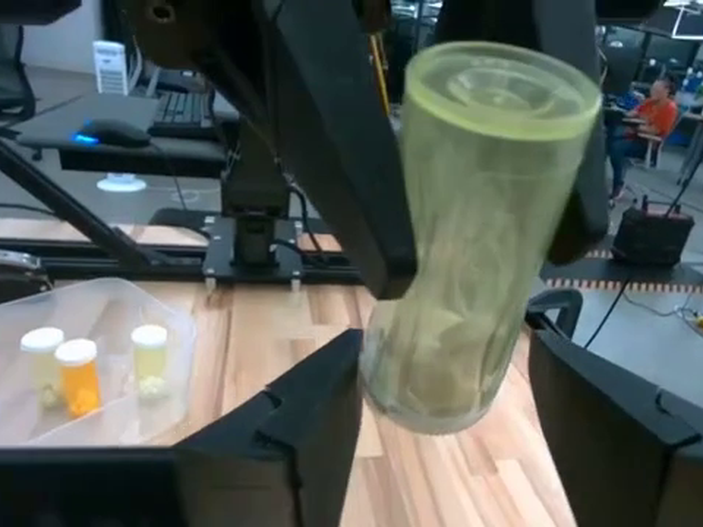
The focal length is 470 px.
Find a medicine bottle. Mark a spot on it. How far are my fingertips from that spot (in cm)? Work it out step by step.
Where the fingertips would meet: pixel (454, 346), depth ≈ 10.9 cm
Medicine bottle: pixel (478, 220), depth ≈ 6.3 cm
Forward = object depth − fingertip depth = 6.3 − 10.9 = -4.6 cm
Right of the fingertips ≈ -0.1 cm
Down from the fingertips ≈ -2.5 cm
Distance = √(forward² + right² + down²) = √((-4.6)² + (-0.1)² + (-2.5)²) = 5.2 cm
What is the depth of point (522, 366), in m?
0.561
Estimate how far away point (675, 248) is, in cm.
346.2
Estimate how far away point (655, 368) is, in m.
2.234
